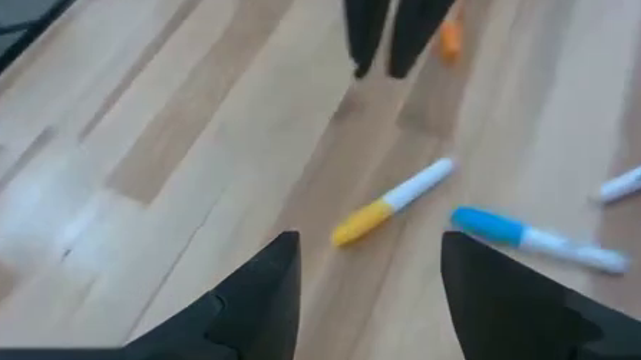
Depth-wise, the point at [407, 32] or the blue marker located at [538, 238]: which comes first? The point at [407, 32]
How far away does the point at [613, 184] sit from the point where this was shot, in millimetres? About 255 mm
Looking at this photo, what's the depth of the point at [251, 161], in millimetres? About 319 mm
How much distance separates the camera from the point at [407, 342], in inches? About 9.5 in
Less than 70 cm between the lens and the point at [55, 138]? Yes
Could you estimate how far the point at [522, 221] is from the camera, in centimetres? About 26.1 cm
